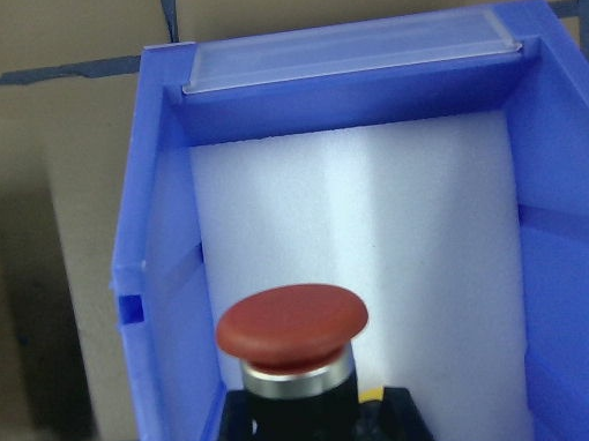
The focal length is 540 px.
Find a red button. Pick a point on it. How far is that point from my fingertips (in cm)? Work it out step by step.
Where the fingertips would meet: pixel (316, 421), depth ≈ 16.0 cm
Red button: pixel (293, 326), depth ≈ 14.4 cm
Ahead = object depth − fingertip depth = 14.4 − 16.0 = -1.6 cm
Right of the fingertips ≈ -0.7 cm
Down from the fingertips ≈ -3.2 cm
Total distance = √(ahead² + right² + down²) = √((-1.6)² + (-0.7)² + (-3.2)²) = 3.6 cm
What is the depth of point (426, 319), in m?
0.301
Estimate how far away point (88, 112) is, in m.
0.322
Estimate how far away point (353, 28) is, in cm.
27.0
